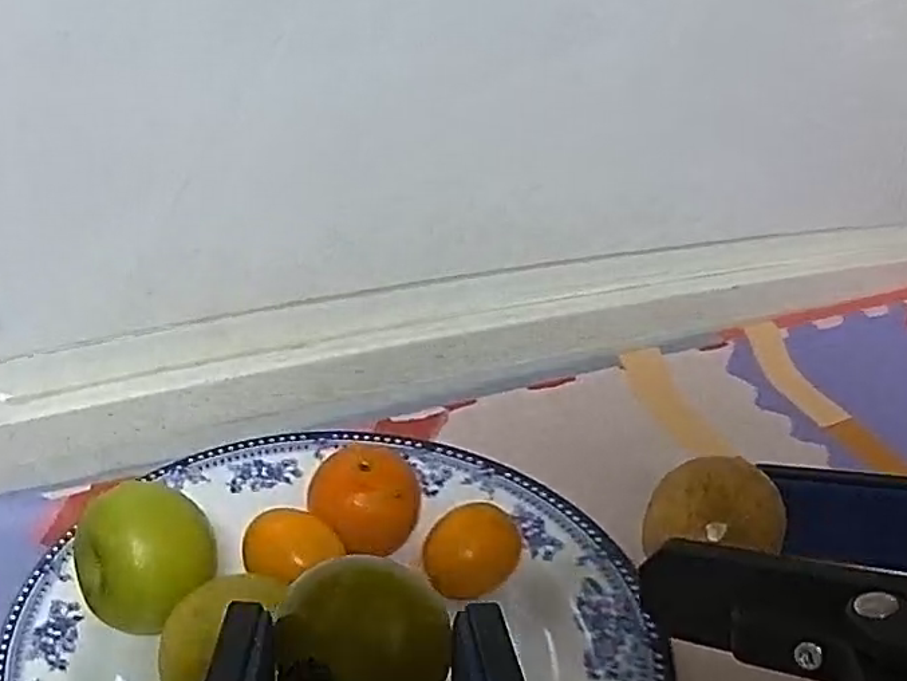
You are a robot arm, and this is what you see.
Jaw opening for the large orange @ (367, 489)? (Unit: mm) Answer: 40
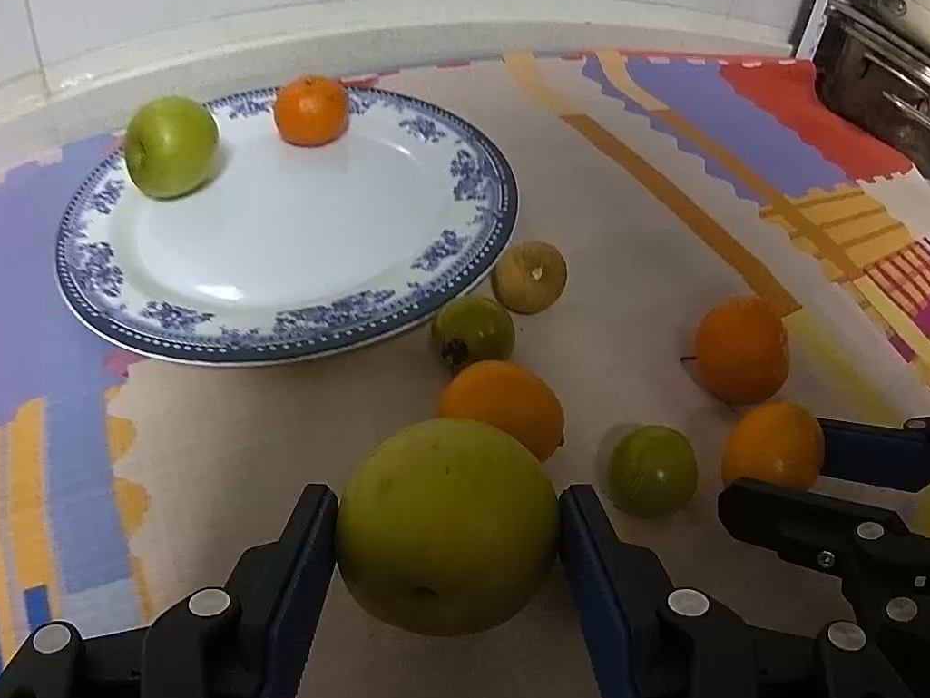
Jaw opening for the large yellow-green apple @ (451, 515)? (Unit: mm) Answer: 46
